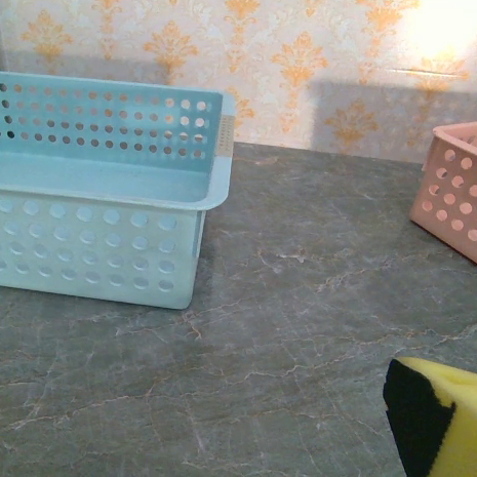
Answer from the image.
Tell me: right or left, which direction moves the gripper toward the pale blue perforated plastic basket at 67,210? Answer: left
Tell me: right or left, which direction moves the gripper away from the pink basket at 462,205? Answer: left
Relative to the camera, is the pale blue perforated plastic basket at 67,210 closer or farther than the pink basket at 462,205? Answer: closer
